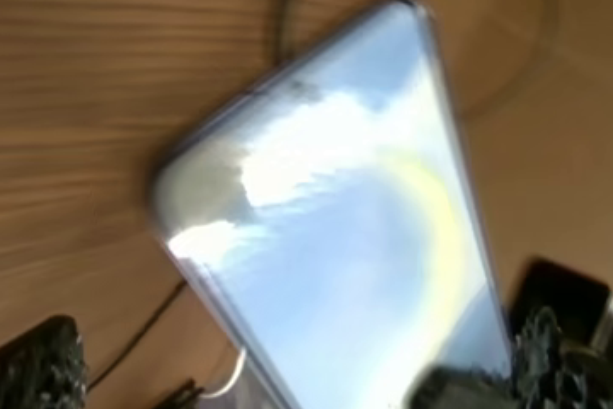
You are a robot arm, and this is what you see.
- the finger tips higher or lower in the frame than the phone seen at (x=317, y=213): lower
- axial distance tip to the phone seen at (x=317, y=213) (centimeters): 2.7
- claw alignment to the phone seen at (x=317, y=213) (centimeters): right by 0.2 / up by 0.9
